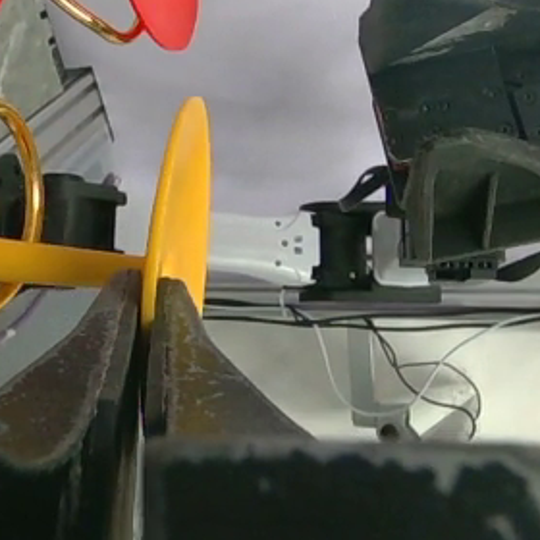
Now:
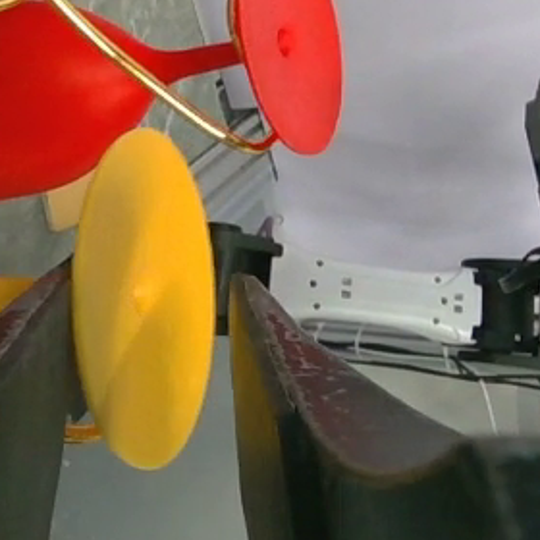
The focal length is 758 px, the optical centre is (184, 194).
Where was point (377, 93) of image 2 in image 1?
[208, 48]
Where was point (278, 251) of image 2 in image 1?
[122, 200]
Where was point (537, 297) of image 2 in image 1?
[368, 238]
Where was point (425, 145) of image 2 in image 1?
[255, 99]
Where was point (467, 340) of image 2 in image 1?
[308, 280]
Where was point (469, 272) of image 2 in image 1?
[307, 216]
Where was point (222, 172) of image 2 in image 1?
[61, 129]
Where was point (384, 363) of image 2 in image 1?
[225, 317]
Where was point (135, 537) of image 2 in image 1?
out of view
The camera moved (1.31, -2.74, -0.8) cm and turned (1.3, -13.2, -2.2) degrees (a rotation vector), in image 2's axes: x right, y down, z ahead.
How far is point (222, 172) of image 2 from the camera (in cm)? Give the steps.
Same point in image 1: (61, 129)
Lens distortion: small
Without the rotation = (61, 129) rotated by (-1.3, 13.2, 2.2) degrees = (239, 146)
Disparity in y = 146 - 172 = -26 px
Pixels from centre = 146 - 194 = -48 px
Depth = (focal length * move down - pixels from centre * move ahead) / disparity = (758 * (-2.74) - (-48) * (-0.8)) / (-26) = (-2076.92 - 38.4) / (-26) = -2115.32 / (-26) = 81.4 cm
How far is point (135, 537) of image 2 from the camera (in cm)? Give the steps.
Same point in image 1: out of view, so can't triangulate
Estimated depth ≈ 66.8 cm
